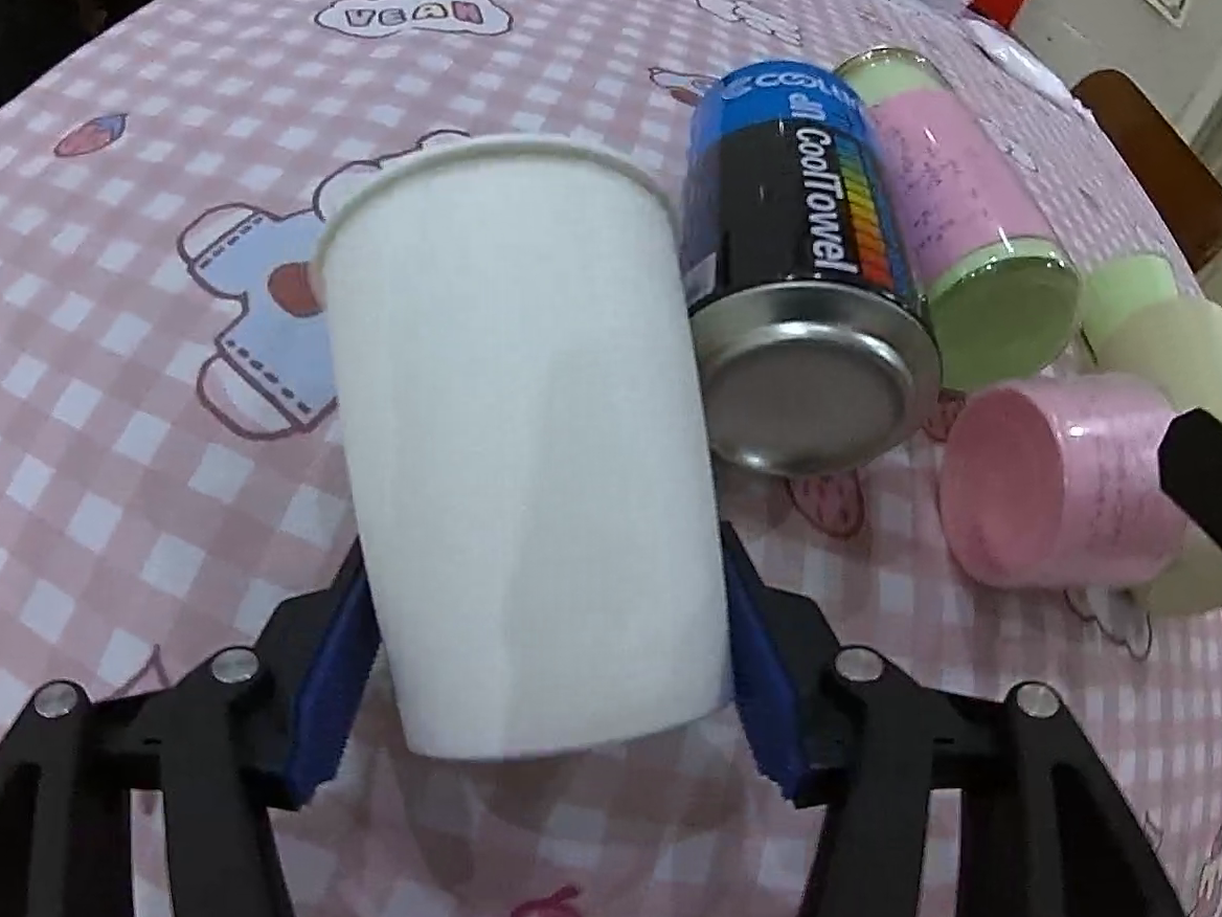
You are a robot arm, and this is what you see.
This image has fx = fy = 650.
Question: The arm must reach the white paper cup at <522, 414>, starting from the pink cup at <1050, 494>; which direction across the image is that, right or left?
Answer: Left.

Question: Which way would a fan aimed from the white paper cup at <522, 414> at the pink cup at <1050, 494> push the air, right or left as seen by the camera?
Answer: Right.

